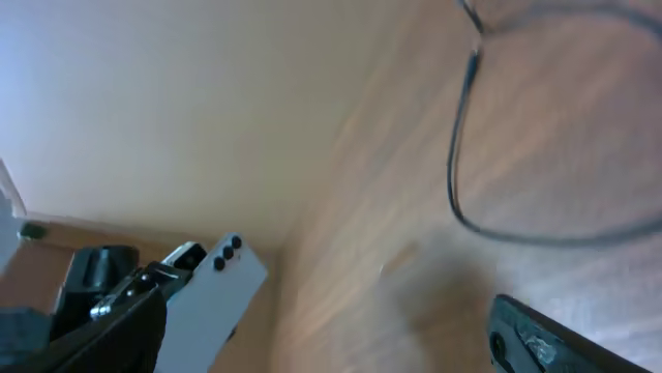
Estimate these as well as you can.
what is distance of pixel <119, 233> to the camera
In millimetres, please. about 1051 millimetres
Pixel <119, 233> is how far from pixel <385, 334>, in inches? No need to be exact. about 39 inches
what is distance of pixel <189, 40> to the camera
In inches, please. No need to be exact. about 23 inches
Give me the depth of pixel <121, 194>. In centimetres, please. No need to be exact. about 92 centimetres
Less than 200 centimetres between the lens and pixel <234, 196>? yes
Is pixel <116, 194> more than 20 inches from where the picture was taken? yes
